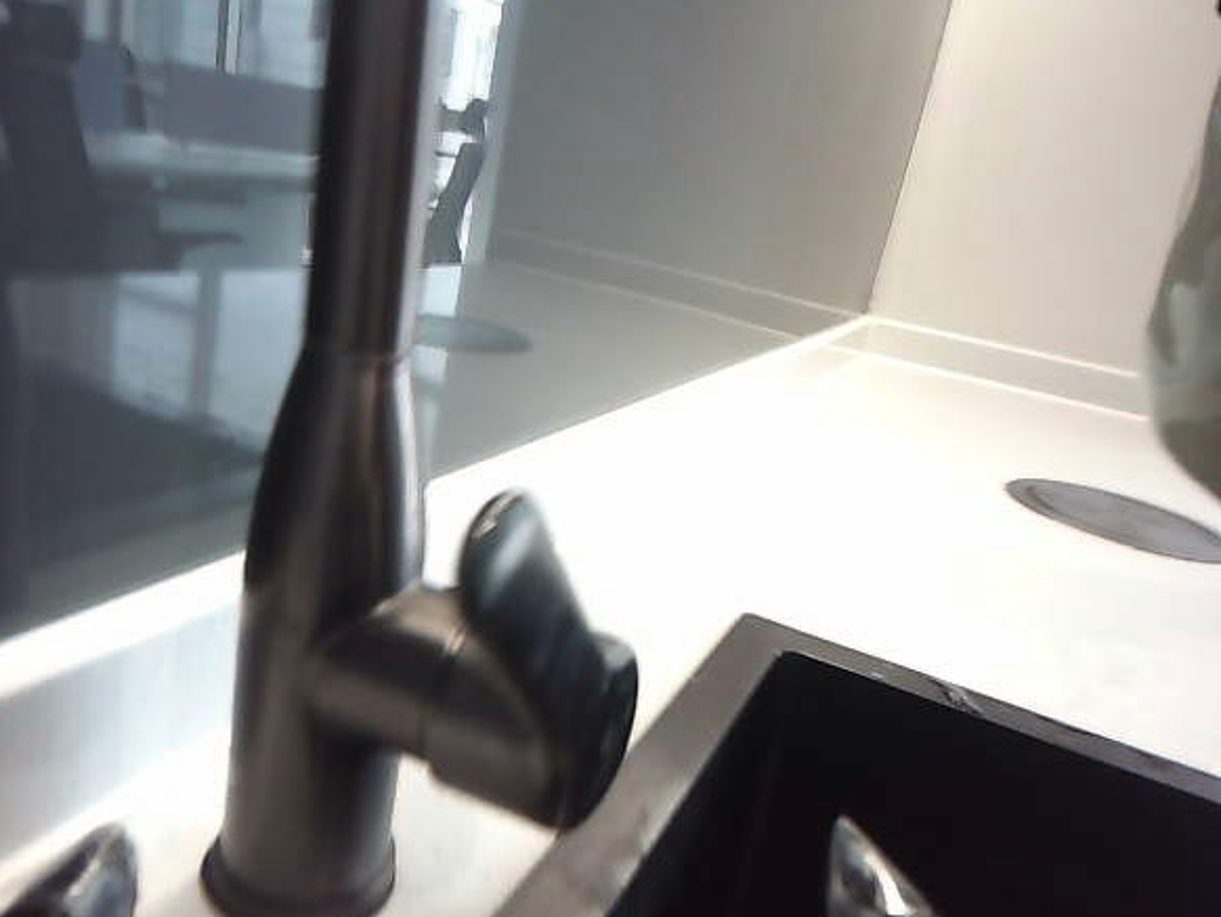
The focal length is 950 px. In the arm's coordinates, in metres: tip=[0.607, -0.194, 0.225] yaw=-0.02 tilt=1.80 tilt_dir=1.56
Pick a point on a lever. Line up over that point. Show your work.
Lever: at (540, 655)
Going straight down, the gripper lands: below the picture
Offset right in the picture ≈ 0.006 m
Offset up in the picture ≈ 0.054 m
Picture right, in the arm's axes = (cos(yaw), sin(yaw)) = (cos(-0.02), sin(-0.02)) = (1.000, -0.020)
Picture up, in the arm's axes = (-sin(yaw), cos(yaw)) = (0.020, 1.000)
Move = offset right * picture right + offset up * picture up = 0.006 * (1.000, -0.020) + 0.054 * (0.020, 1.000) = (0.007, 0.054) m
Target = tip + move = (0.607, -0.194) + (0.007, 0.054) = (0.614, -0.140) m
Length of the move = sqrt(0.007^2 + 0.054^2) = 0.054 m
Lined up before the move (within 0.02 m)? 0.054 >= 0.02, so no
